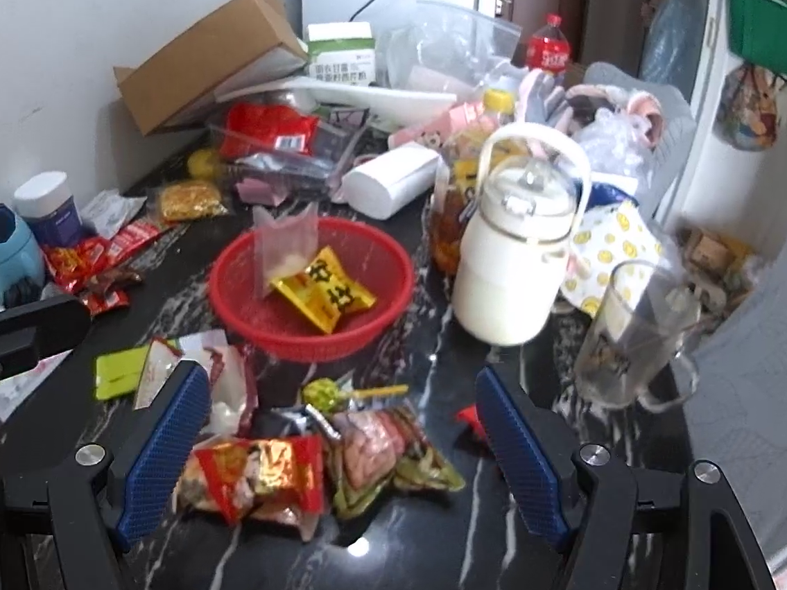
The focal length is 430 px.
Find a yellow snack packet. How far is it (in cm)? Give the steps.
Location: (324, 295)
Edges: (299, 313), (345, 272)
Span in pixels = sqrt((345 - 299)^2 + (313 - 272)^2) = 62 px
Real span ≈ 5.7 cm
Depth = focal length * real span / span in pixels = 430 * 5.7 / 62 = 39.5 cm
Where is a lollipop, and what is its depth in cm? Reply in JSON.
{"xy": [324, 394], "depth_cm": 27.8}
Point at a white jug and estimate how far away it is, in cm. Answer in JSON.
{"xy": [515, 257], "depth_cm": 31.2}
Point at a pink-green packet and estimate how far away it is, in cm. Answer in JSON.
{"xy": [387, 455], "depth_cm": 23.6}
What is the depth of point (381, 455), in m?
0.23
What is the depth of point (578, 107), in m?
0.65
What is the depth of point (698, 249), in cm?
139.8
